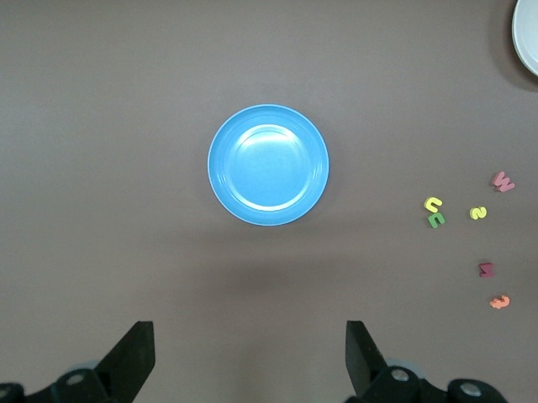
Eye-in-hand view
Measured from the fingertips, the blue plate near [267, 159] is 41 centimetres away.
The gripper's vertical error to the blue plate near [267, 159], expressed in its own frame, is 10 centimetres up.
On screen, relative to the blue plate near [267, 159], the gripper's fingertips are lower.
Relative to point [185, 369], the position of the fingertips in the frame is higher.
